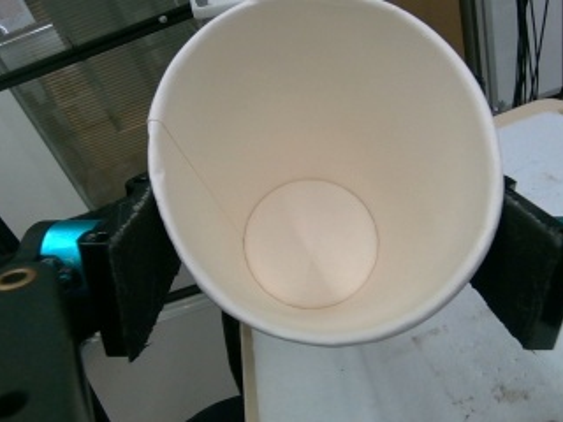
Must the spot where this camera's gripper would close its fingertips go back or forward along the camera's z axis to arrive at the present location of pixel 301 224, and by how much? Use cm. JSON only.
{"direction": "forward", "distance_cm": 2.8}

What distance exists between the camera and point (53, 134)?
2007 mm

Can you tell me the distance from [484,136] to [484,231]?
0.070ft

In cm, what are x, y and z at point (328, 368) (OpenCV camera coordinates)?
(3.9, 13.2, 32.0)

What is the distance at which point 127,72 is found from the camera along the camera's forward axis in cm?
193.4

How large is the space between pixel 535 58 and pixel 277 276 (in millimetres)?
1353

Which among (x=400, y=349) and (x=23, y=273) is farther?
(x=400, y=349)

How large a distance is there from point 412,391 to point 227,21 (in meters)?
0.280

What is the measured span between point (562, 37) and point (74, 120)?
7.019 ft

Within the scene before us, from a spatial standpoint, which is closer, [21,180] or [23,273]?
[23,273]

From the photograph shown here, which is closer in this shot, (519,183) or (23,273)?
(23,273)

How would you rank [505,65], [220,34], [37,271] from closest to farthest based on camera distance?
[37,271]
[220,34]
[505,65]

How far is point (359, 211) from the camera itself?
0.444 feet

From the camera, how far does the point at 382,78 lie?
0.098 metres

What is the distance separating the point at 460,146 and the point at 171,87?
68mm

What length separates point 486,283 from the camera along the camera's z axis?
93mm

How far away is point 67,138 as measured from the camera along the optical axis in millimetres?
2030

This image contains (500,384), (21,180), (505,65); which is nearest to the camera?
(500,384)

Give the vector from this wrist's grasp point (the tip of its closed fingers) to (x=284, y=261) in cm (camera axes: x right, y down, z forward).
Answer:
(-0.9, 1.1, 2.3)

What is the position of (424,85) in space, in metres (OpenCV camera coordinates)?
(0.035, -0.030, 0.092)

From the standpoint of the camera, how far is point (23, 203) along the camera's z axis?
212.7 centimetres

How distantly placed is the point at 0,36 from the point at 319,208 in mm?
1960

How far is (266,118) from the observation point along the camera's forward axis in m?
0.115

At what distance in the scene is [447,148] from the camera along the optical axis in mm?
92

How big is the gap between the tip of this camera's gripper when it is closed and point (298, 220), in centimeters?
2.9

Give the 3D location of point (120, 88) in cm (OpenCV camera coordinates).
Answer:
(-82.7, -62.9, 196.5)

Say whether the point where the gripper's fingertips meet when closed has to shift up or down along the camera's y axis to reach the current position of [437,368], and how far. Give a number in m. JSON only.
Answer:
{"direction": "down", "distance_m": 0.113}
